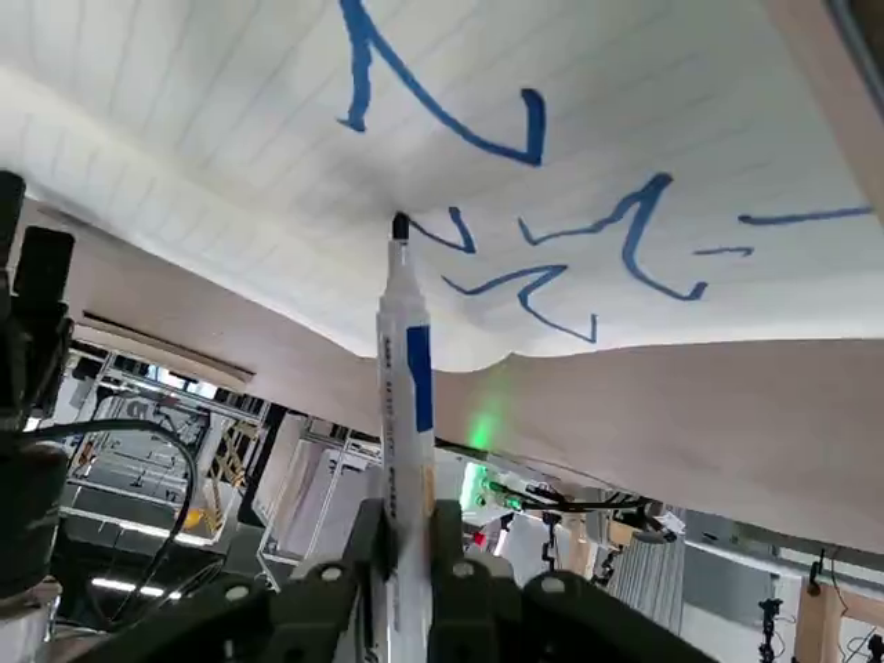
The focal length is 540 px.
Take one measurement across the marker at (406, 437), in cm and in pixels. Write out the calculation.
Physical span ~ 1.3 cm
Endpoints: (383, 438), (433, 437)
Span in the image = sqrt((433 - 383)**2 + (438 - 437)**2) = 50 px
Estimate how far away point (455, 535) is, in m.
0.13
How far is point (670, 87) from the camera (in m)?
0.08
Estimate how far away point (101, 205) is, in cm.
20.4
